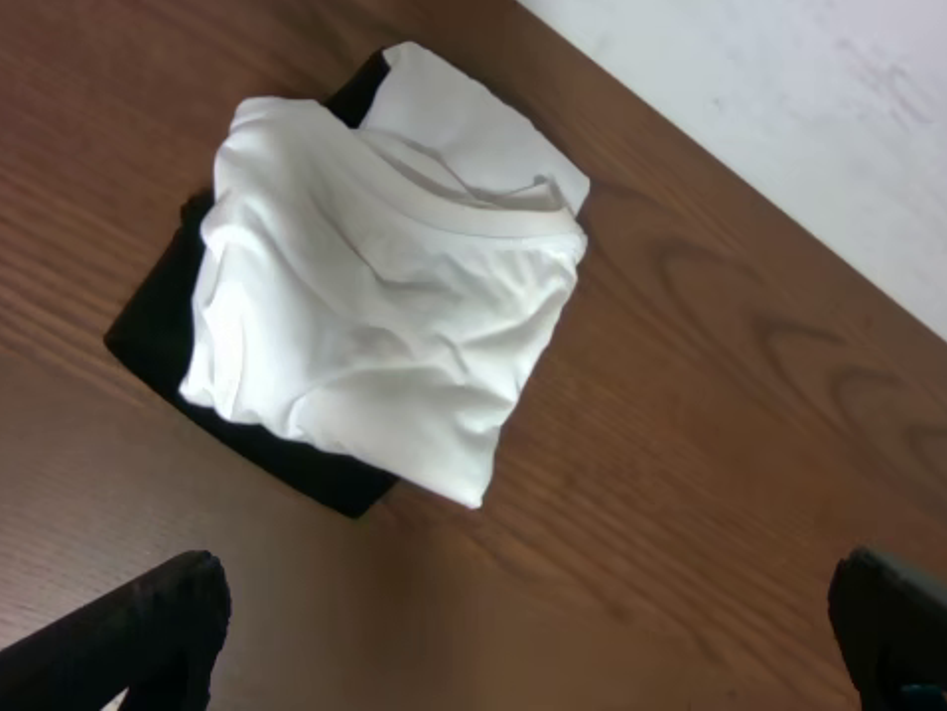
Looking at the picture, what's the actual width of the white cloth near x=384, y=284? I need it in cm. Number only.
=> 17.9
